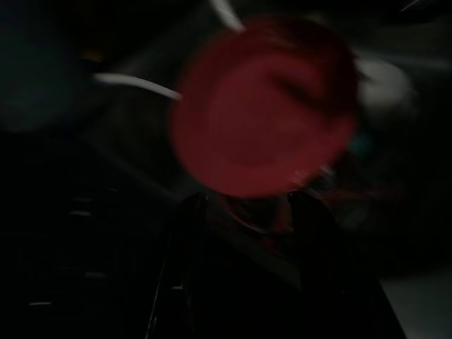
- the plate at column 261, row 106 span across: 19.9 cm
